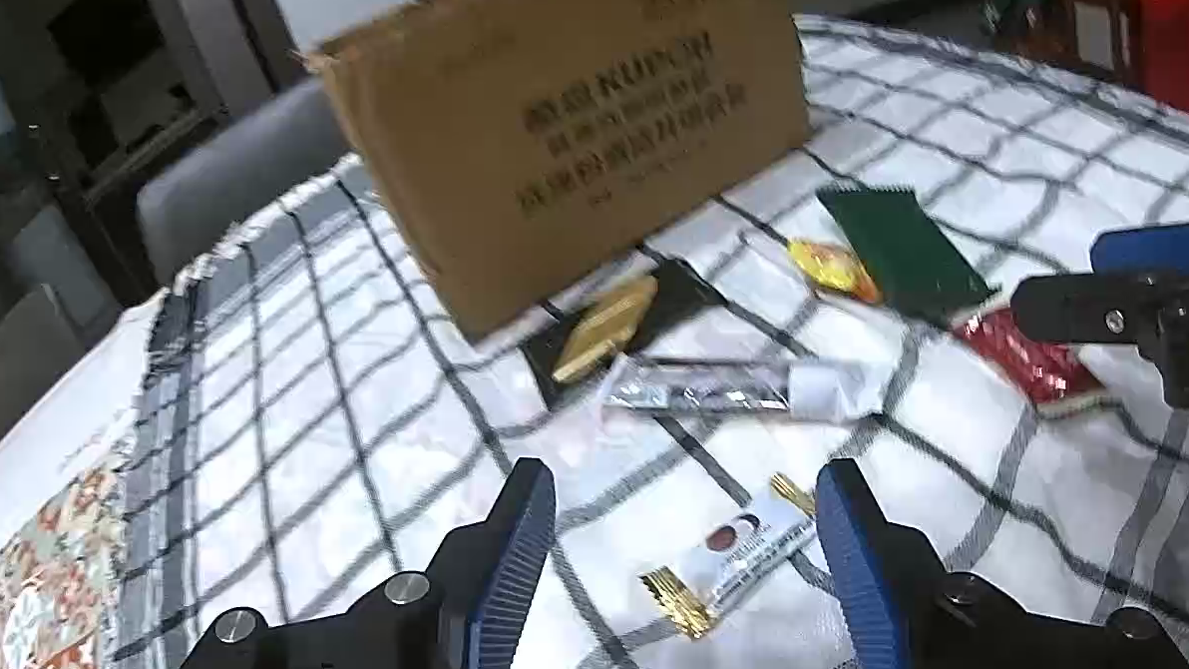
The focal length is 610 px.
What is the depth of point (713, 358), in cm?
24.5
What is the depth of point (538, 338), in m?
0.268
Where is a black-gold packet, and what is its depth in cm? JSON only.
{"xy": [607, 322], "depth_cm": 26.2}
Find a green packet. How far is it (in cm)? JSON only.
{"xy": [907, 252], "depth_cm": 24.2}
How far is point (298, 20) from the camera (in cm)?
104.9
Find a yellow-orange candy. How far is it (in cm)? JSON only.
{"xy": [832, 267], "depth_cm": 24.3}
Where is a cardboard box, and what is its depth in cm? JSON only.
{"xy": [573, 107], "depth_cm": 25.9}
